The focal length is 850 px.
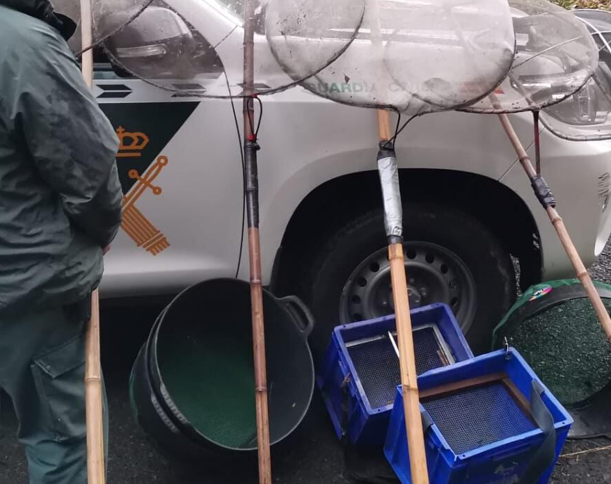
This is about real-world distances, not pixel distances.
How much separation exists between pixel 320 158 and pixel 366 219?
359 mm

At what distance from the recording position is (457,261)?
3.64 meters

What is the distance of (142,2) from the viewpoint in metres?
2.82

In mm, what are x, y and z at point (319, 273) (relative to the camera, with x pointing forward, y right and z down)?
(3565, 59, 131)

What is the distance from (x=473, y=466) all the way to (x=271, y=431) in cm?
89

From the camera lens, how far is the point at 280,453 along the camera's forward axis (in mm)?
3405

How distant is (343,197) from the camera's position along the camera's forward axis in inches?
140

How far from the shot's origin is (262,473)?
8.45 feet

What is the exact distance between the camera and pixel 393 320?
350 centimetres

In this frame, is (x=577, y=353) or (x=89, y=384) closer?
(x=89, y=384)

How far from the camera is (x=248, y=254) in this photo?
3297mm

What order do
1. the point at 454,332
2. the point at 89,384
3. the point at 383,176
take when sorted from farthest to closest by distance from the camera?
the point at 454,332 → the point at 383,176 → the point at 89,384

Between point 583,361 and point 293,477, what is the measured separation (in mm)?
1408

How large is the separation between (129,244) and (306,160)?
0.75 m

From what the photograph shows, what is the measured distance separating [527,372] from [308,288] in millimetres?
988

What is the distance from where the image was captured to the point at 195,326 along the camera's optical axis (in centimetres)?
359

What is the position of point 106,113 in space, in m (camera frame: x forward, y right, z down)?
(3.19, -0.72, -0.47)

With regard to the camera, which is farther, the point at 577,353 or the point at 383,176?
the point at 577,353

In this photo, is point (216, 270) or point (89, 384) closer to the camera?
point (89, 384)

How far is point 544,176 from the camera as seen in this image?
3467 mm

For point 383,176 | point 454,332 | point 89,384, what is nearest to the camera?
point 89,384

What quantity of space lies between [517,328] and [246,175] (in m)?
1.45

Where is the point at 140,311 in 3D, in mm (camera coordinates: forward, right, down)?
(4492, -836, 352)
